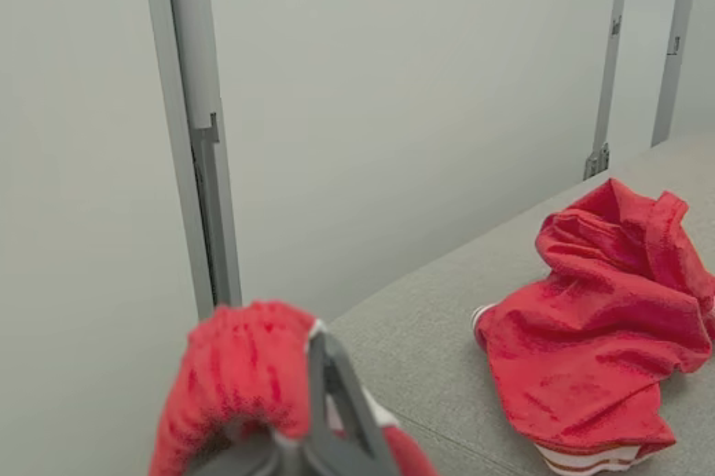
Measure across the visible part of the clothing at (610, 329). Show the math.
Real size ≈ 16.8 cm
Edge pixels: (502, 404), (703, 266)
Size in pixels = sqrt((703 - 502)^2 + (404 - 266)^2) = 244 px
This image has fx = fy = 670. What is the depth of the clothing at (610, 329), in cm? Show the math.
Distance from the camera = focal length * real size / size in pixels = 670 * 16.8 / 244 = 46.1 cm
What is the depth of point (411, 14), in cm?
94.8
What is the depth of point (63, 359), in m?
0.71
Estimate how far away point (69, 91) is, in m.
0.63
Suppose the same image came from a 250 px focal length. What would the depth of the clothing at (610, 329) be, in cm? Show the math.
Distance from the camera = focal length * real size / size in pixels = 250 * 16.8 / 244 = 17.2 cm
